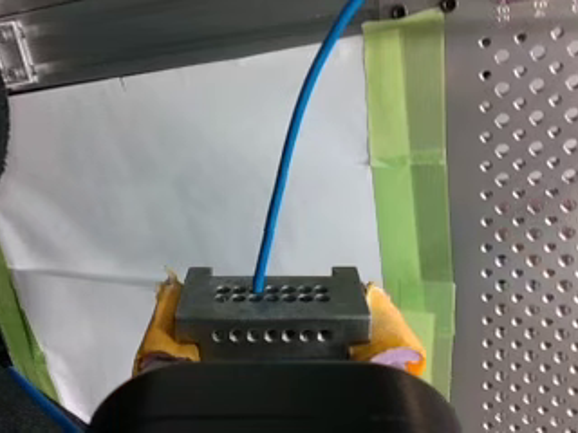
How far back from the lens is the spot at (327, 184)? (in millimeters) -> It's 406 mm away.
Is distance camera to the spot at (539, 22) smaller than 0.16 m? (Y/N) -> N
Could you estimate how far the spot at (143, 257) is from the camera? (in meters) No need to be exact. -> Estimated at 0.49 m.
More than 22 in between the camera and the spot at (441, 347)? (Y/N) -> N
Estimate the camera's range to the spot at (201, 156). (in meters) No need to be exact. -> It's about 0.43 m away.
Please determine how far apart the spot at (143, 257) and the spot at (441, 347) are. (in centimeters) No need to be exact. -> roughly 27 cm
